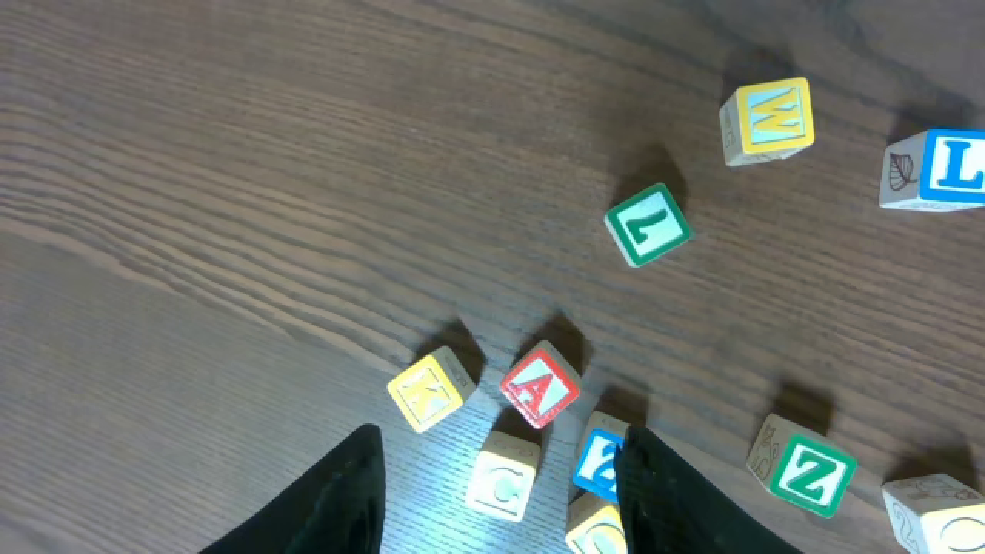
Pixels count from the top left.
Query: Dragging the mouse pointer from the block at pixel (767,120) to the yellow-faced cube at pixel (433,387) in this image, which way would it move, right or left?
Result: left
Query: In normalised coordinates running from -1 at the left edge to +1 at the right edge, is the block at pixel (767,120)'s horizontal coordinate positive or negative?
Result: positive
